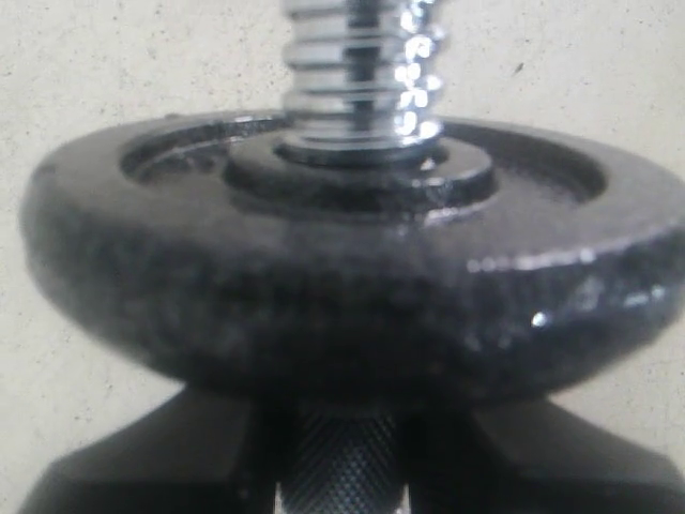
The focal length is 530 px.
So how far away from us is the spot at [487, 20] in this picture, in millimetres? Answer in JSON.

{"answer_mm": 206}

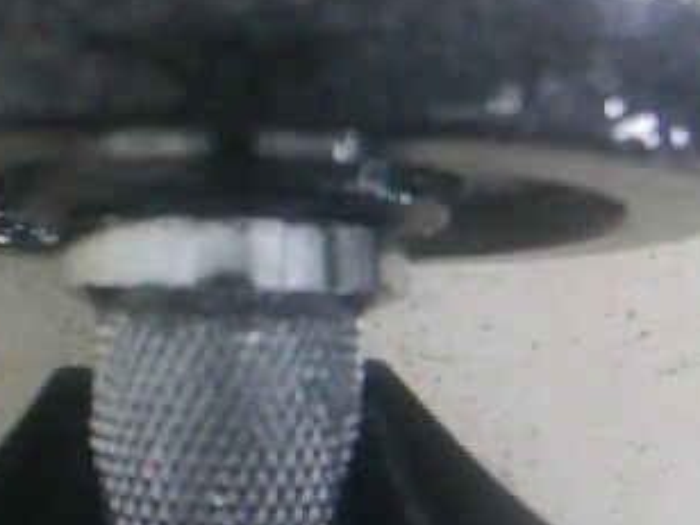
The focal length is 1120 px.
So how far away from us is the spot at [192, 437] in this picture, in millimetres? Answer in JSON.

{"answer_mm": 93}

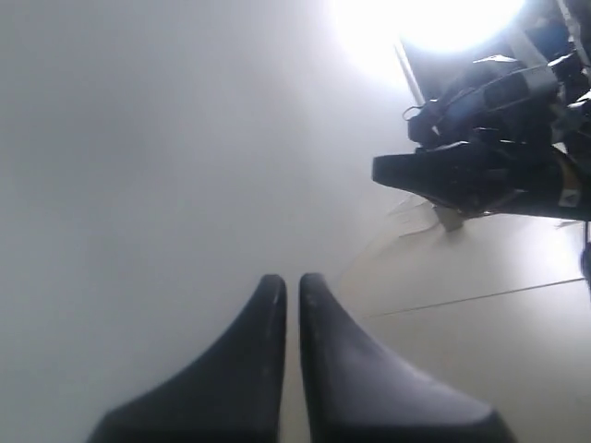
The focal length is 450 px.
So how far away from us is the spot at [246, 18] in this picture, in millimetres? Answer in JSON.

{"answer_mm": 1286}

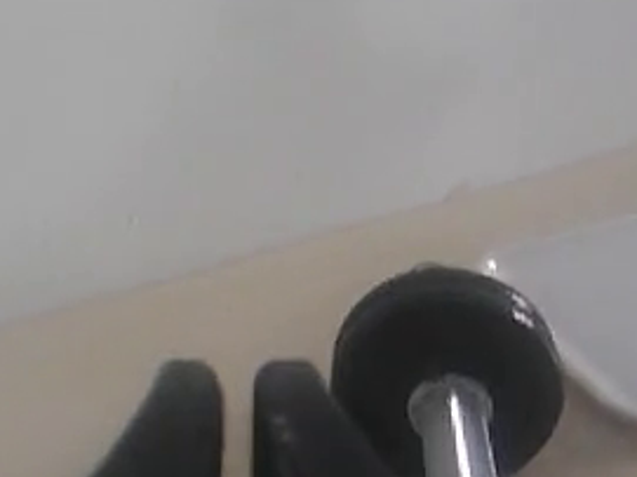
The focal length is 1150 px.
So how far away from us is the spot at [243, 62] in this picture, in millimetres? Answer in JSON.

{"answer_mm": 698}

